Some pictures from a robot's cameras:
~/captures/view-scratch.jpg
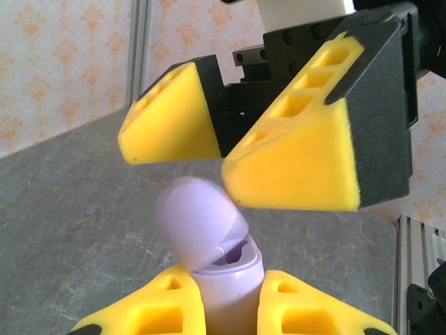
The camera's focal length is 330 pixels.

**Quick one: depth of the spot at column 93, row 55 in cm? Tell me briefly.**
Roughly 74.1cm.

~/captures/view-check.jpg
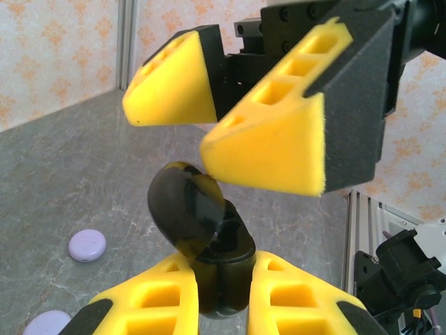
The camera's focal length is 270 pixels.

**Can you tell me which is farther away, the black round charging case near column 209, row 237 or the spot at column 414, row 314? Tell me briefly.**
That would be the spot at column 414, row 314.

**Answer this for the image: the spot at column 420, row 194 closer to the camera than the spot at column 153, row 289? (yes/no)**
no

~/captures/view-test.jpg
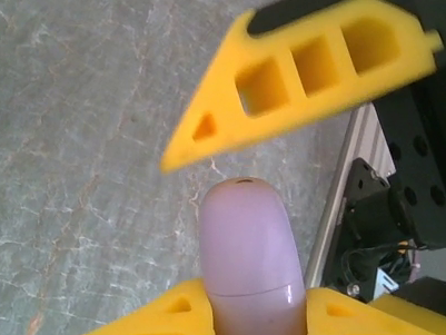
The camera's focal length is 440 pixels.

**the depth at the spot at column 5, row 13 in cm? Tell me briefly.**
Depth: 36.2cm.

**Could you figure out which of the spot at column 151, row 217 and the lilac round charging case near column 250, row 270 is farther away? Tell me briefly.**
The spot at column 151, row 217, by depth.

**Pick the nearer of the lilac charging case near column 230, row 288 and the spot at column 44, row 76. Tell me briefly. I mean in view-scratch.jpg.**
The lilac charging case near column 230, row 288 is in front.

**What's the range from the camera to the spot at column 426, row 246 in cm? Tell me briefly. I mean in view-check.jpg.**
Its depth is about 35.8cm.

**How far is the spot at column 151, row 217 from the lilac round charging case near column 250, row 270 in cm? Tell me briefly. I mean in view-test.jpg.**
Roughly 29.4cm in a straight line.

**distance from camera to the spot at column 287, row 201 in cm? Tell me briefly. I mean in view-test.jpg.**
Looks like 47.3cm.

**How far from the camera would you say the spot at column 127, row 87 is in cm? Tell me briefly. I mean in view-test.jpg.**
40.6cm, roughly.

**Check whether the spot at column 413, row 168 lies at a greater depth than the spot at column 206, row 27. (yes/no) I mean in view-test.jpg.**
no

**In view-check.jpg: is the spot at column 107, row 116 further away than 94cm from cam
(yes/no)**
no

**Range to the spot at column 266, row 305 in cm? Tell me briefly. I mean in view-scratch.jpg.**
Its depth is about 7.0cm.

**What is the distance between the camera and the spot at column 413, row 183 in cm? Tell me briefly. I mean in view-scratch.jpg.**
About 69.3cm.

